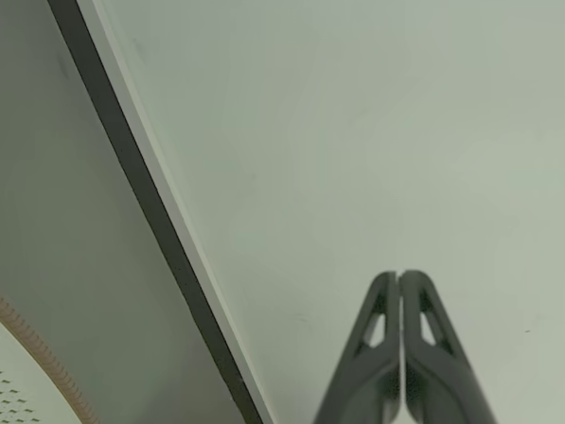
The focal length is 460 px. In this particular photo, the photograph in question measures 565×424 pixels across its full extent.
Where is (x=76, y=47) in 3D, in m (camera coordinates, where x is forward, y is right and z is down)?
(0.707, -0.268, -0.218)

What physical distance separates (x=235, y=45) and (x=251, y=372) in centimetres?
61.7

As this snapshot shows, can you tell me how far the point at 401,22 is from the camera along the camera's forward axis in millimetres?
570

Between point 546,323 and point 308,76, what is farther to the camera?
point 546,323

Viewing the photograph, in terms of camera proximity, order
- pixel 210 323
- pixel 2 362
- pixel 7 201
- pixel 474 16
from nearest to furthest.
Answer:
1. pixel 2 362
2. pixel 474 16
3. pixel 7 201
4. pixel 210 323

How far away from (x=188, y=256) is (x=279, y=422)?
0.447 meters

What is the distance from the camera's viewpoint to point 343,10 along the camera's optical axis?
586 millimetres

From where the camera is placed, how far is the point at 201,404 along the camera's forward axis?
2.940 ft

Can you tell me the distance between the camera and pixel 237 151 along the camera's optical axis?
72.0 cm

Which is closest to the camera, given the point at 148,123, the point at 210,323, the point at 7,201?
the point at 7,201

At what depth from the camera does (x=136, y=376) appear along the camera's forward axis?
760mm

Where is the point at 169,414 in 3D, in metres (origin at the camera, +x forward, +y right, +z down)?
(0.816, -0.187, 0.342)

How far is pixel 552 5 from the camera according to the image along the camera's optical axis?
50.7 cm

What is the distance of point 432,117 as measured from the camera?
611mm

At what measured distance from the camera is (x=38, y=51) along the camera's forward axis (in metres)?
0.673

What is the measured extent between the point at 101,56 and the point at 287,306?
468 mm

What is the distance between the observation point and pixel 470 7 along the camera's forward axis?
0.537 metres

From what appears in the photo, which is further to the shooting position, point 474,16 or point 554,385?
point 554,385

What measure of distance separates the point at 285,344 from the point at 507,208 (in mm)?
484

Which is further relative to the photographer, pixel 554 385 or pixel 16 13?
pixel 554 385

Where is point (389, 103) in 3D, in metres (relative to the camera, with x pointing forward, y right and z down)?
(0.620, 0.143, -0.146)

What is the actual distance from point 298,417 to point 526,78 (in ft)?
2.629

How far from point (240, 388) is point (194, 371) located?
0.432 feet
